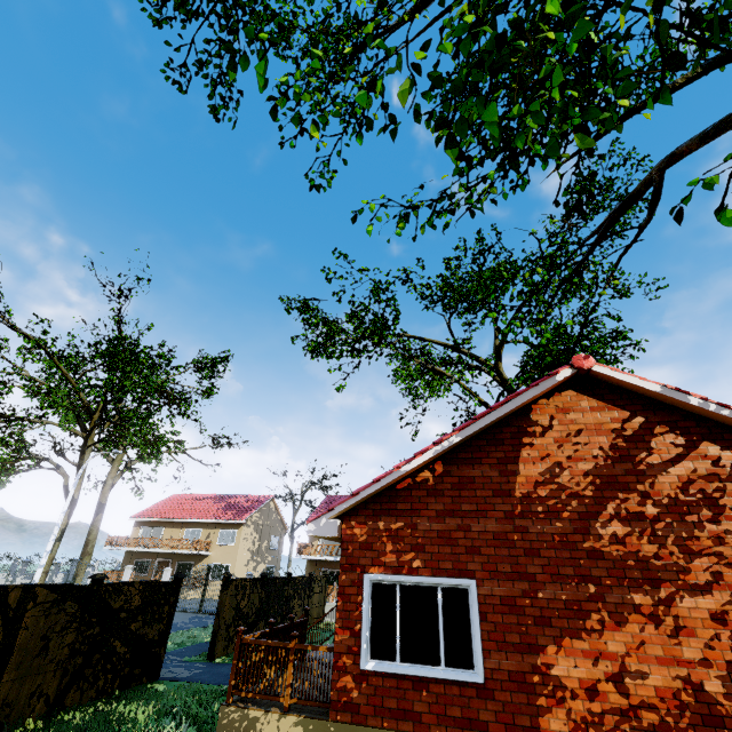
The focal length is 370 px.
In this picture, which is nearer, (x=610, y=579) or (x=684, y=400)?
(x=610, y=579)

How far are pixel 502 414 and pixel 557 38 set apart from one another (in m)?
5.75

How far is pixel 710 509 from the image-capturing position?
615 cm

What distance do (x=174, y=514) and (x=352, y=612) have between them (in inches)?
1564

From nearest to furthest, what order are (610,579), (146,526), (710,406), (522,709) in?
(522,709), (610,579), (710,406), (146,526)

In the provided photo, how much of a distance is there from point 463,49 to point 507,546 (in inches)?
279

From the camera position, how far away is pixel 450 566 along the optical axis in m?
6.62

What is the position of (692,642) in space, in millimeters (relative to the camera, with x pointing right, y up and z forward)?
(4865, -4115, 5453)

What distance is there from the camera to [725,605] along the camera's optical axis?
556 centimetres

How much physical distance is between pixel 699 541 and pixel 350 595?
5952 millimetres

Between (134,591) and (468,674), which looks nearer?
(468,674)

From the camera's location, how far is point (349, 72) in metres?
4.86

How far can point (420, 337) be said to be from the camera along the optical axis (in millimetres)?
35594

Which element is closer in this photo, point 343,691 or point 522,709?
point 522,709

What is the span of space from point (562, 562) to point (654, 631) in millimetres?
1437

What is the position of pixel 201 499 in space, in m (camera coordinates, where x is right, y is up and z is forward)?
(-19.24, -15.62, 42.91)

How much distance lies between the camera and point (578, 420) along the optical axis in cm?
731

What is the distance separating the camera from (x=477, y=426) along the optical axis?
7418 mm

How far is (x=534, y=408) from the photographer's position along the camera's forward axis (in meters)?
7.61

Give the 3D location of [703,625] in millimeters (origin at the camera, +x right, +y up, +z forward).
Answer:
(5090, -3901, 5512)

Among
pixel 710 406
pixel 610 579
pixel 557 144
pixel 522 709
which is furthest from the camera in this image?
pixel 710 406

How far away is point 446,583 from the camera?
6.49 m

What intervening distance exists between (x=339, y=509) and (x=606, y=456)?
5.20 meters
